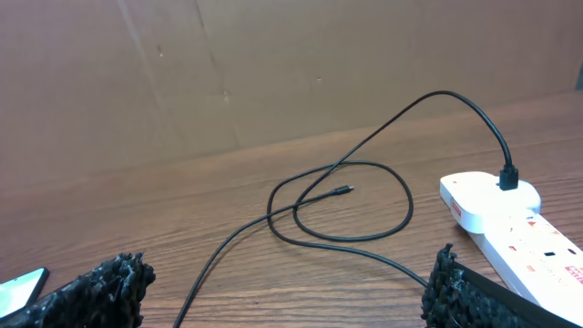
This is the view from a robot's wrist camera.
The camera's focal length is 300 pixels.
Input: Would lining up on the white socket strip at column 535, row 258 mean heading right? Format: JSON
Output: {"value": true}
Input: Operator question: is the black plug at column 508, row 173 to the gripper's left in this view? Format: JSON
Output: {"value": false}
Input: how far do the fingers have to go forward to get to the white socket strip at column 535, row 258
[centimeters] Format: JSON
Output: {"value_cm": 11.7}
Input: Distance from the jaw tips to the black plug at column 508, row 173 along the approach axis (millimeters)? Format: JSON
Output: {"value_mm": 169}
